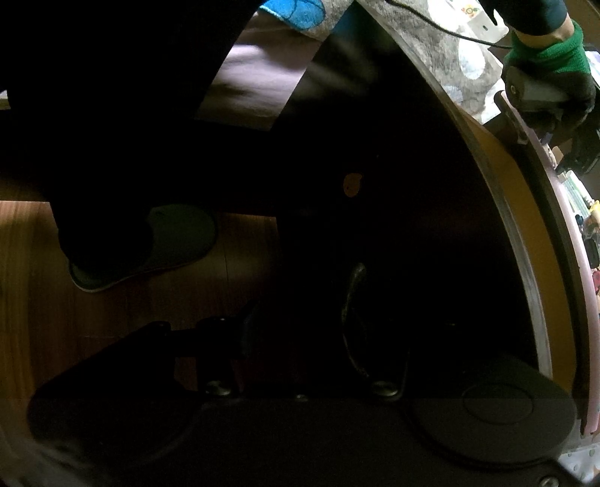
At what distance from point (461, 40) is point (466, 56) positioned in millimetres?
29

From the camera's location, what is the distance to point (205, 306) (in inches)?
16.74

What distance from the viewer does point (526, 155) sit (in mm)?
253

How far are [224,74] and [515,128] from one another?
35.5 centimetres

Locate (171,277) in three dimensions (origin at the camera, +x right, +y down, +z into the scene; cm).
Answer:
(-21.1, 5.3, 41.2)

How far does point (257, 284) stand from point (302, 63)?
365 millimetres

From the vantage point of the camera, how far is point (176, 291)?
16.08 inches

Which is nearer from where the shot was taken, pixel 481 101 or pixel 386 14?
pixel 386 14

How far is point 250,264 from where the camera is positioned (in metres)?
0.498

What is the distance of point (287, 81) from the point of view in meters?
0.269

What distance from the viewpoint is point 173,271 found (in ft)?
1.369

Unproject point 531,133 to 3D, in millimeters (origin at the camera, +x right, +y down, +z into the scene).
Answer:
(288, -141, 242)

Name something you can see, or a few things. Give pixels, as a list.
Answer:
- curved metal handle (347, 303)

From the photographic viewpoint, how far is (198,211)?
449 millimetres

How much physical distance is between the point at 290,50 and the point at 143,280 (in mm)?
378

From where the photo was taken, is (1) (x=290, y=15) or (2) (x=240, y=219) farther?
(2) (x=240, y=219)

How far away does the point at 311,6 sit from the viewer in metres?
0.190

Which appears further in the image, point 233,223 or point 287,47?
point 233,223
